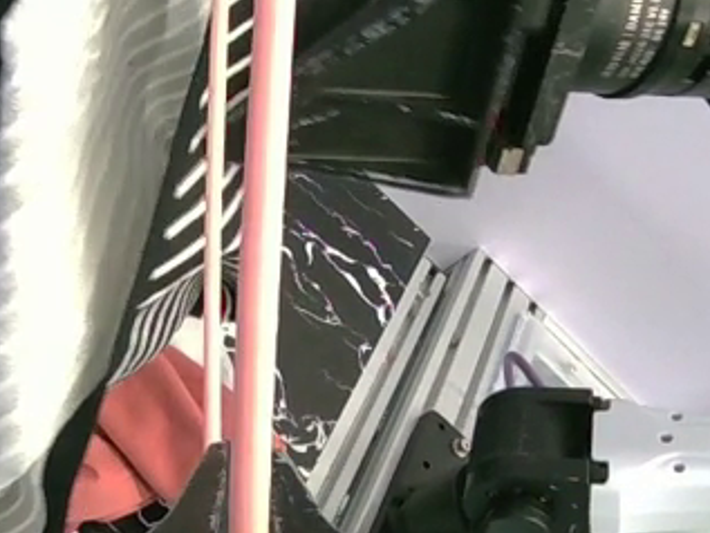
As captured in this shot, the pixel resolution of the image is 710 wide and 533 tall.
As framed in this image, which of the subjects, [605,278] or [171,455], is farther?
[605,278]

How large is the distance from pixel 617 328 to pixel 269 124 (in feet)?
2.484

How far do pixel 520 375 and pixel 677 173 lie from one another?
0.201m

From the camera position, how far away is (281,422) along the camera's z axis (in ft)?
1.819

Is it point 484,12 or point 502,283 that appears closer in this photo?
point 484,12

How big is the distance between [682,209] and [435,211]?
0.651ft

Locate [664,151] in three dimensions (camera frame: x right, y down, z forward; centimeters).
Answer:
(23.7, -8.7, 71.3)

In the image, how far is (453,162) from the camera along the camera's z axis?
28.0 centimetres

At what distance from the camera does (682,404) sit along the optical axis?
0.832 meters

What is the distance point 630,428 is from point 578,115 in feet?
1.047

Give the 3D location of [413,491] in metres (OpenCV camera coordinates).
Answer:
(0.038, 0.150, 0.575)

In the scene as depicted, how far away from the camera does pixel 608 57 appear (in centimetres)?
26.9

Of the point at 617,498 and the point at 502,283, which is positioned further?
the point at 502,283

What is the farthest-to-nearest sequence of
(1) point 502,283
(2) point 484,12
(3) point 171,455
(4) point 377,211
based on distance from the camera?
1. (1) point 502,283
2. (4) point 377,211
3. (3) point 171,455
4. (2) point 484,12

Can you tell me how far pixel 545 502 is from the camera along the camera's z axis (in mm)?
470

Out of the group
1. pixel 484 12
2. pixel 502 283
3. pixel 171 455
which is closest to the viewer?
pixel 484 12

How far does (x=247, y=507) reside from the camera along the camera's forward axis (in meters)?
0.098

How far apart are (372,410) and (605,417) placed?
0.599 ft

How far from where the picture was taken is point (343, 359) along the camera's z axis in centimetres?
62.4

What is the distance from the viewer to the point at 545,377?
0.772 metres

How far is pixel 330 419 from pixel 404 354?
11.5cm

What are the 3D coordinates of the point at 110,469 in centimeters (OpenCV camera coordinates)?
(-12.1, 10.0, 41.6)

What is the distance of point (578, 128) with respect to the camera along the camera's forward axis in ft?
2.379
